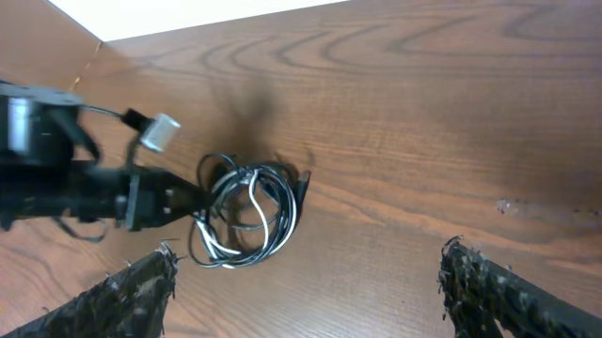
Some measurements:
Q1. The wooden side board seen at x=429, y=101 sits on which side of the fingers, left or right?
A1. right

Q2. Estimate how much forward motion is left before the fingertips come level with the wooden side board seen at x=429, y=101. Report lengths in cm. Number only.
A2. 29

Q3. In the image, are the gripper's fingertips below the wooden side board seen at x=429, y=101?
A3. yes

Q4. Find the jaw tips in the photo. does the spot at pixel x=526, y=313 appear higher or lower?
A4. lower

